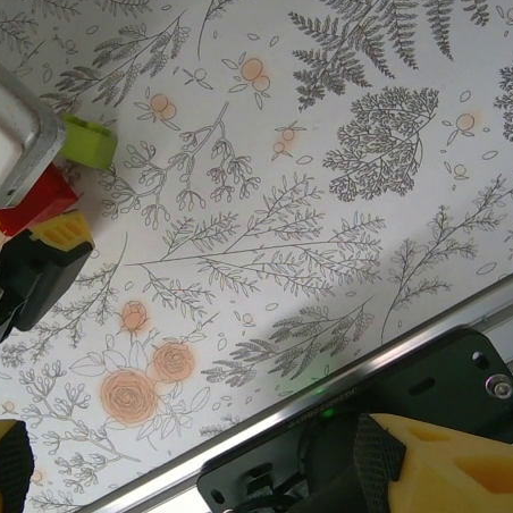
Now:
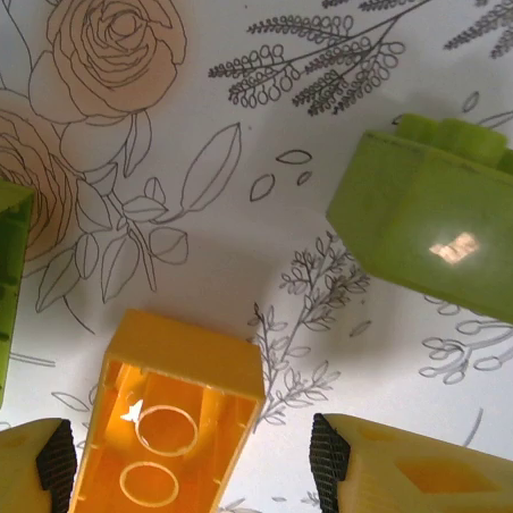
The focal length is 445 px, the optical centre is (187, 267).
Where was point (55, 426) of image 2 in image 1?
on the gripper
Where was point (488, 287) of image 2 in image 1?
[69, 150]
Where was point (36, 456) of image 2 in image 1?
on the gripper
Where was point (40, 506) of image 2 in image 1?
on the gripper
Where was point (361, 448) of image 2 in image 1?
on the gripper
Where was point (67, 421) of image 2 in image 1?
on the gripper
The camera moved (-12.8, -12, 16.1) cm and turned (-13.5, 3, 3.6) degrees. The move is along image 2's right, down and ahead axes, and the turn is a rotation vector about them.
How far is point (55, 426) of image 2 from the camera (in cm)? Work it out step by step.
Same point in image 1: it moves with the camera, so can't triangulate
Depth ≈ 8.3 cm
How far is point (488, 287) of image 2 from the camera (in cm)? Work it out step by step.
Same point in image 1: (69, 150)
Lens distortion: small
Corrected for the turn = (69, 150) rotated by (13.5, -3, -3.6) degrees = (19, 35)
Parallax in x = 19 − 488 = -469 px
Pixels from centre = 19 − 187 = -168 px
Depth = (focal length × move right − pixels from centre × move ahead) / parallax = (445 × (-12.8) − (-168) × 16.1) / (-469) = (-5696 − (-2704.8)) / (-469) = -2991.2 / (-469) = 6.4 cm
